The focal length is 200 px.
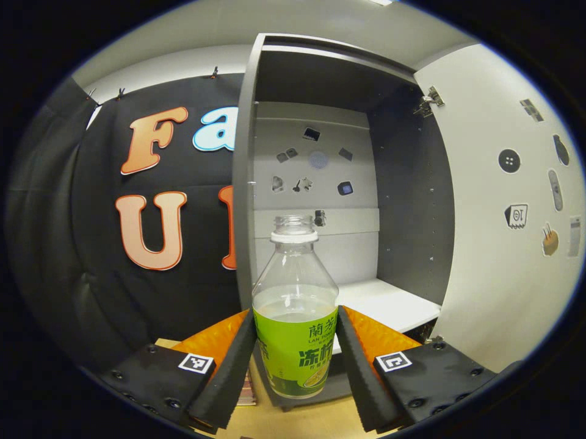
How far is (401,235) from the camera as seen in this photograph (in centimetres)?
43.7

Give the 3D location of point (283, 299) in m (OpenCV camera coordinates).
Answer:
(-0.006, 0.053, 0.107)

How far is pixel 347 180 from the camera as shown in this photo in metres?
0.529

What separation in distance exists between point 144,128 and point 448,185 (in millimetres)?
1024

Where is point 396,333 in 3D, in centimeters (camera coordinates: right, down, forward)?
(6.0, 7.6, 8.4)

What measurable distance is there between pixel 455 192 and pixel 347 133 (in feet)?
1.295

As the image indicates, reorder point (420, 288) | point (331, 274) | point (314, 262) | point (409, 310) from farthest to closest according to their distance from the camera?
1. point (331, 274)
2. point (420, 288)
3. point (409, 310)
4. point (314, 262)

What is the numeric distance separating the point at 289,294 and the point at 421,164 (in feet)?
1.398

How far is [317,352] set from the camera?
0.344ft

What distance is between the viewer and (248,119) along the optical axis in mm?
190

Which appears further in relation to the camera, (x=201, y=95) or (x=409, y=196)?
(x=201, y=95)

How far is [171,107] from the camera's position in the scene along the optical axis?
1.905 feet

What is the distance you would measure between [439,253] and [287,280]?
1.179 ft

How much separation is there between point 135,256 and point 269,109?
28.93 inches

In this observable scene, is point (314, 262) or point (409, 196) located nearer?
point (314, 262)

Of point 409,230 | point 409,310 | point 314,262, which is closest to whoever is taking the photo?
point 314,262

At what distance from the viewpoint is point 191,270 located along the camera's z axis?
569 millimetres

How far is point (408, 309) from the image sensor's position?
30.9 centimetres

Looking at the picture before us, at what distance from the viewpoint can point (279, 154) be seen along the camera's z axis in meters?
0.503

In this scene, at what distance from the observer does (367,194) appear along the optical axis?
21.09 inches

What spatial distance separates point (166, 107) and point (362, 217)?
0.919m

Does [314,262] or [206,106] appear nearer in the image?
[314,262]

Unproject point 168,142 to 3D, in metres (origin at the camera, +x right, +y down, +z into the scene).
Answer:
(-0.473, -0.330, 0.577)
